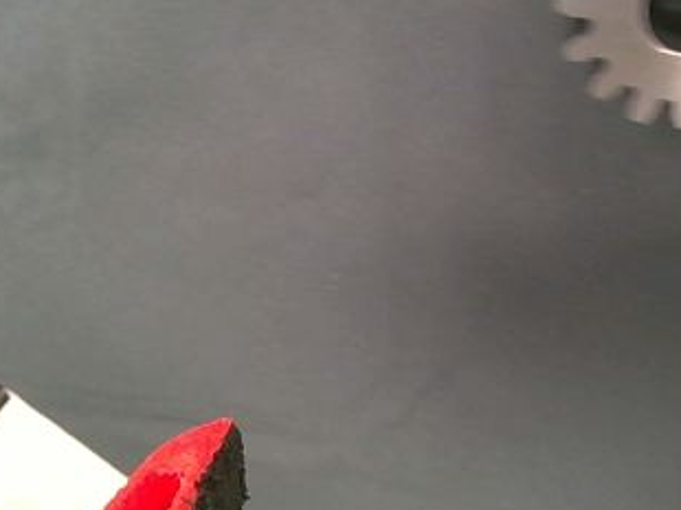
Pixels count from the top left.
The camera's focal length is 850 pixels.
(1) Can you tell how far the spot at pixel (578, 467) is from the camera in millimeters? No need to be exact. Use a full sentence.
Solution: The estimated depth of the spot at pixel (578, 467) from the camera is 214 millimetres.
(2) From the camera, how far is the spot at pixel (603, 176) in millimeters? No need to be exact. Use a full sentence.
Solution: Seen from the camera, the spot at pixel (603, 176) lies at a depth of 171 millimetres.
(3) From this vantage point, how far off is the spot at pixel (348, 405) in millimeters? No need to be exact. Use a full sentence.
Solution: The depth of the spot at pixel (348, 405) is 222 millimetres.
